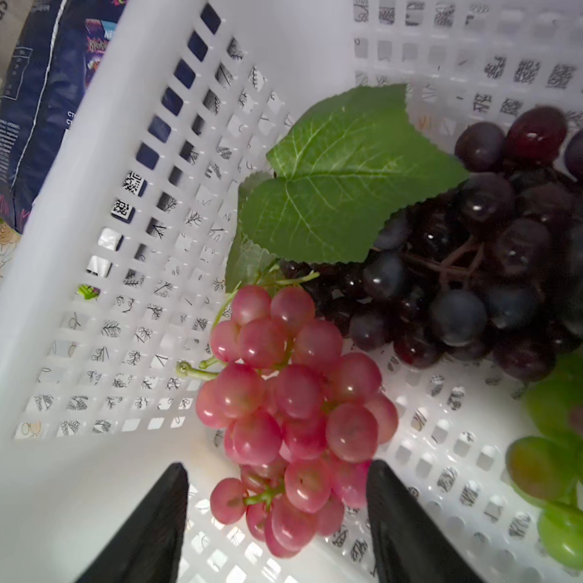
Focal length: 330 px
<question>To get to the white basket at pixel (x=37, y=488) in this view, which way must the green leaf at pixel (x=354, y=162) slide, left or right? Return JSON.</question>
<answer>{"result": "left"}</answer>
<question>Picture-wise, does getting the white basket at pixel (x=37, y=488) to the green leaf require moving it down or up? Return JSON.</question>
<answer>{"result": "up"}</answer>
